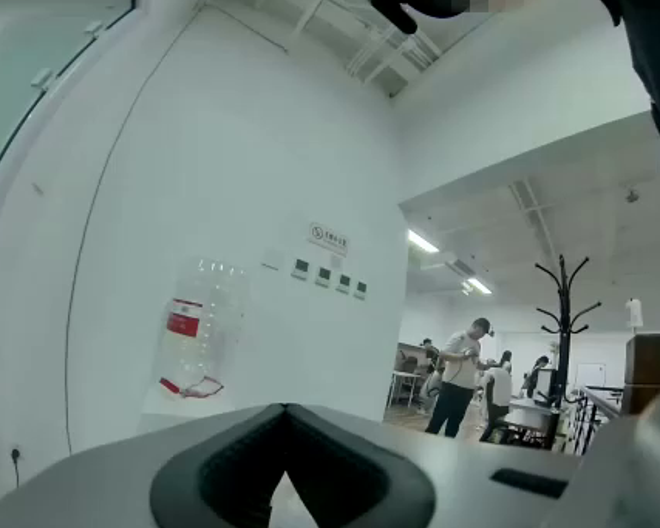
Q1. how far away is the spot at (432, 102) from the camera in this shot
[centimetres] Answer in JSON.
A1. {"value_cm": 163.3}

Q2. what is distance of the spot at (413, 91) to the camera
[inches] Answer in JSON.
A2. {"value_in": 71.9}

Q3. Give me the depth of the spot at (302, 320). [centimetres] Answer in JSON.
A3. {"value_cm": 104.8}

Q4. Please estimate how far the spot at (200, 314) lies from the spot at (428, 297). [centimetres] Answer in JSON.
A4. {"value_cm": 542.5}

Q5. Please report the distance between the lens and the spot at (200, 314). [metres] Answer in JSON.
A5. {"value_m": 0.572}

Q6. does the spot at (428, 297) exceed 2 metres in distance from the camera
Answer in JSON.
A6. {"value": true}

